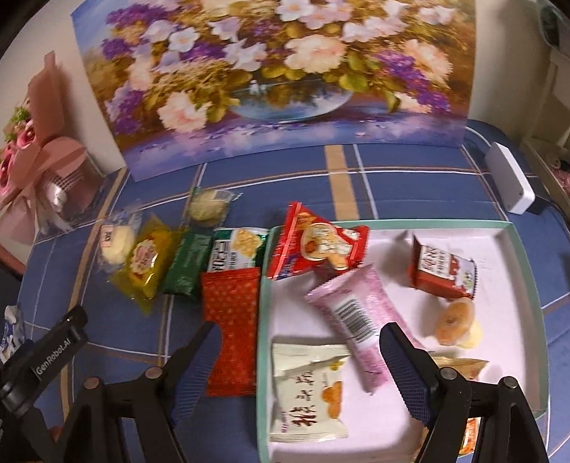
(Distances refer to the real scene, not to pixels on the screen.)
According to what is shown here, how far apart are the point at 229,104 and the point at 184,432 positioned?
405 mm

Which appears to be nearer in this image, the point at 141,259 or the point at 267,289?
the point at 267,289

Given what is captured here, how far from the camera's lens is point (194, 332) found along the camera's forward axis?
222 millimetres

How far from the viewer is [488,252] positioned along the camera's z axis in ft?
0.680

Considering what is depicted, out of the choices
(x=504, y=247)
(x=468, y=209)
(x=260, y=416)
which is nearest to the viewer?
(x=260, y=416)

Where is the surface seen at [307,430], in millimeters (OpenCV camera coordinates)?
(15, 154, 139)

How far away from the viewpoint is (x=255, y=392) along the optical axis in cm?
17.2

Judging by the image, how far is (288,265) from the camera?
0.202 metres

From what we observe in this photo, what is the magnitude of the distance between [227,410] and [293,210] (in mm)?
199

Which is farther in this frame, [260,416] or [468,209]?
[468,209]

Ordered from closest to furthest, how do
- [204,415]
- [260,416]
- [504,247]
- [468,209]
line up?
[260,416], [204,415], [504,247], [468,209]

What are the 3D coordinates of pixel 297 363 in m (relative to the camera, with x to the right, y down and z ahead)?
(0.009, 0.109, 0.178)

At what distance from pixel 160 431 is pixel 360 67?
370mm

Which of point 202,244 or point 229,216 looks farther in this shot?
point 229,216

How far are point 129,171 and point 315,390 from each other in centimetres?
52.3

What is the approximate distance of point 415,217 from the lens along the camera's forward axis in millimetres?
253

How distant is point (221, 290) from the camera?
0.215 metres

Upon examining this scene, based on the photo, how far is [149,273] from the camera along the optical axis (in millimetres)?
237

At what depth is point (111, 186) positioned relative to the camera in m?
0.420

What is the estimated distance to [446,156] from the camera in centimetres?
30.5

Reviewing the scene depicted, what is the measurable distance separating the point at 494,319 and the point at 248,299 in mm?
257

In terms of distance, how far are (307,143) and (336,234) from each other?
200 millimetres

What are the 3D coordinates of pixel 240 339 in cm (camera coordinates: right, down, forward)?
(-4.0, 9.3, 19.3)
